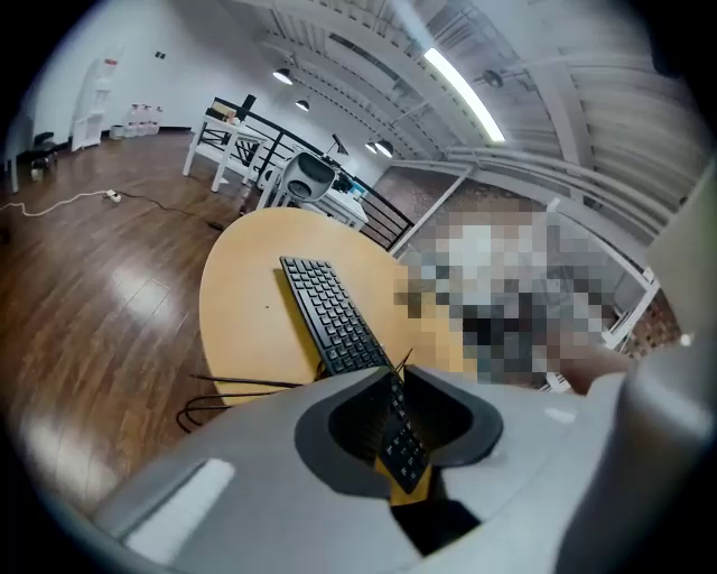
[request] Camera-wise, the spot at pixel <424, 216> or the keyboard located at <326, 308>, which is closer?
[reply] It's the keyboard located at <326, 308>.
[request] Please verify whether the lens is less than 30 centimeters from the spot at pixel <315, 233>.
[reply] Nope.
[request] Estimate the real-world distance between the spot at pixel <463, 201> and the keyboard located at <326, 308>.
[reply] About 327.2 centimeters apart.
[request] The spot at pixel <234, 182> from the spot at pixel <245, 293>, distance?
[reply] That's roughly 283.5 centimeters.
